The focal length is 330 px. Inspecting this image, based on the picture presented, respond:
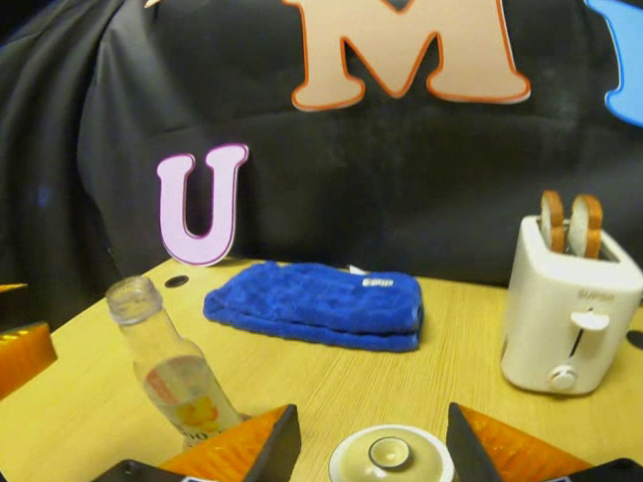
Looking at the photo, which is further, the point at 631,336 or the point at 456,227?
the point at 456,227

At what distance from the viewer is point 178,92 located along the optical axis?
23.98 inches

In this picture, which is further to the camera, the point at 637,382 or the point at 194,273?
the point at 194,273

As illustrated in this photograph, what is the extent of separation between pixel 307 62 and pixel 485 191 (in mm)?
393

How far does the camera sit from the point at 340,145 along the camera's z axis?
0.538 m

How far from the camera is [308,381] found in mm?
339

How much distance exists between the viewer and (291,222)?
65.2 centimetres

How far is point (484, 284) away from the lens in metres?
0.503

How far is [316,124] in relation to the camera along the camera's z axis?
539 mm

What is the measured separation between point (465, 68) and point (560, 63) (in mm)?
151

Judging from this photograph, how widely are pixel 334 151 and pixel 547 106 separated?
0.363 metres

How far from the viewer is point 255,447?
9.6cm

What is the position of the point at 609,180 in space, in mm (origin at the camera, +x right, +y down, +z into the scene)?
(416, -125, 325)

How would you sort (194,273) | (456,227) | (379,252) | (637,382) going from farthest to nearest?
(194,273) → (379,252) → (456,227) → (637,382)

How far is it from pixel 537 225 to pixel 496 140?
6.50 inches

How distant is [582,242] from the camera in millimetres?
267

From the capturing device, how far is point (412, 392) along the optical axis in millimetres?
298

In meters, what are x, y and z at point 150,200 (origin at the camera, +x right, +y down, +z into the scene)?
(-0.457, -0.134, 0.758)

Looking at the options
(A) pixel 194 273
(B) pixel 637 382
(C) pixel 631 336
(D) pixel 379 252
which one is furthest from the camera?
(A) pixel 194 273

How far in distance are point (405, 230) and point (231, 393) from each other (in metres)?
0.405

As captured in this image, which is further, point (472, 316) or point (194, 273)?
point (194, 273)

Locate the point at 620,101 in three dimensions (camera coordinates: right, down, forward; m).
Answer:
(0.411, -0.263, 0.267)

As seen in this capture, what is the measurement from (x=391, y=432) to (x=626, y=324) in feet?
0.786
